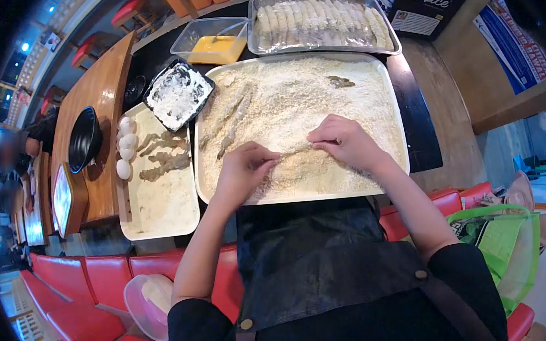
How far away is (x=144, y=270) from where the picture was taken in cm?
60.5

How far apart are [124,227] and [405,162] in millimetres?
674

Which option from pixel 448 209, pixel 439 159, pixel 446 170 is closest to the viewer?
pixel 439 159

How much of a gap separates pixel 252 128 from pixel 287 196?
143 mm

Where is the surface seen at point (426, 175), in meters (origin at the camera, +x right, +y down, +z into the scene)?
(1.013, 0.003, 1.021)

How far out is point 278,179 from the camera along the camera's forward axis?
0.35 metres

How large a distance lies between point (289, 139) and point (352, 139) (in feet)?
0.40

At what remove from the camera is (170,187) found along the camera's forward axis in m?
0.40

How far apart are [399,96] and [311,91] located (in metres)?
0.20

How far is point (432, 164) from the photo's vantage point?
0.33m

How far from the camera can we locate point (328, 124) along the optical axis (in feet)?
1.01

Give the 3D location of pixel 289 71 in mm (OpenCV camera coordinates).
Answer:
(32, -204, 367)

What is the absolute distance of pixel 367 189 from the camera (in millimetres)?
325

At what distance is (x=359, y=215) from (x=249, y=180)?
28.4 cm

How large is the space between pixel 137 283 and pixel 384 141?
89.3cm

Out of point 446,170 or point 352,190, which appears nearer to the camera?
point 352,190

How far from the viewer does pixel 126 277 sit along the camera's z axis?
627 millimetres

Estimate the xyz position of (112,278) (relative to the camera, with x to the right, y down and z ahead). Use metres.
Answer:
(-0.867, 0.536, 0.667)

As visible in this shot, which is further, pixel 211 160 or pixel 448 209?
pixel 448 209

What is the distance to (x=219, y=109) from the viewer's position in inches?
15.42

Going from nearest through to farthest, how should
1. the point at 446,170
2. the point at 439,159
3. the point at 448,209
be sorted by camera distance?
the point at 439,159, the point at 448,209, the point at 446,170

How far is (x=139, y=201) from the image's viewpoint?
0.41m
